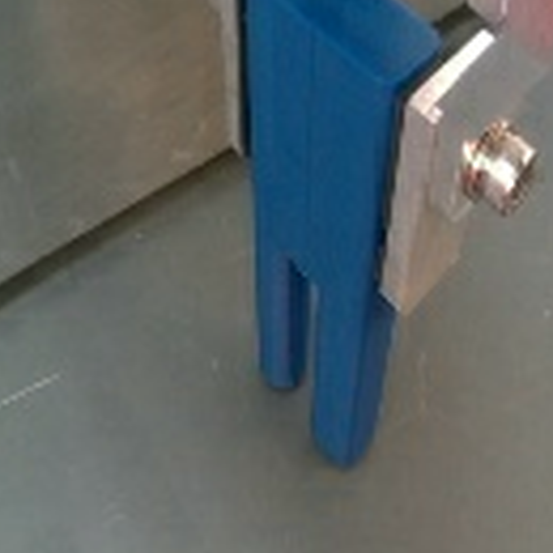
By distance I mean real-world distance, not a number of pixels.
Input: Between the point at (x=44, y=219) and the point at (x=389, y=70), what's the distance? Roughly is fine. Tell me briefly.
Output: Best guess: 139 mm.
Input: How far is the point at (x=389, y=70) from me, looking through this camera? Roughly is fine. Tell me briefly.
Output: 113 mm.
Input: Distance, the point at (x=363, y=291) to the point at (x=270, y=265)? Roughly is fine. Answer in a sentence.
Output: It comes to 38 mm.
Input: Estimate depth: the point at (x=44, y=219). Roughly is fine. Answer in a sentence.
Output: It's roughly 216 mm from the lens.
Input: Please report the distance between the lens and the point at (x=287, y=138). Roughly is fine. Tell me briefly.
Output: Estimated at 139 mm.
Input: If I'm looking through this camera, how far away is the point at (x=538, y=189)? Roughly is fine. Answer in a sentence.
Output: It's about 239 mm away.
Input: Assess if the point at (x=363, y=291) is at a larger distance from the camera than the point at (x=499, y=112).
Output: Yes.
Input: Give the depth of the point at (x=270, y=265) relative to the camera. Roughly is fine. Answer in a sentence.
Output: The camera is 172 mm from the point at (x=270, y=265).
